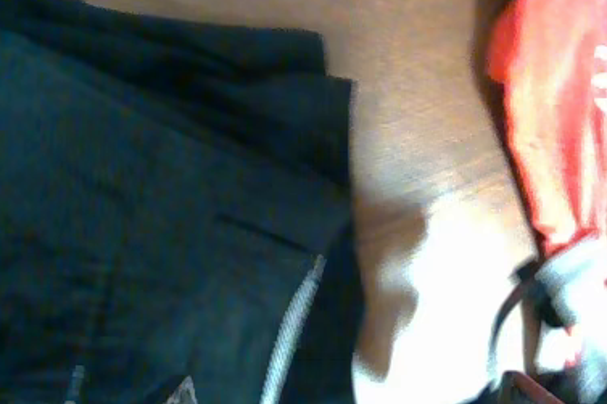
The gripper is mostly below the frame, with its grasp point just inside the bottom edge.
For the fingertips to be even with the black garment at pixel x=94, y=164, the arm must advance 6.2 inches.
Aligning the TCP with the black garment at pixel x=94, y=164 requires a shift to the left.
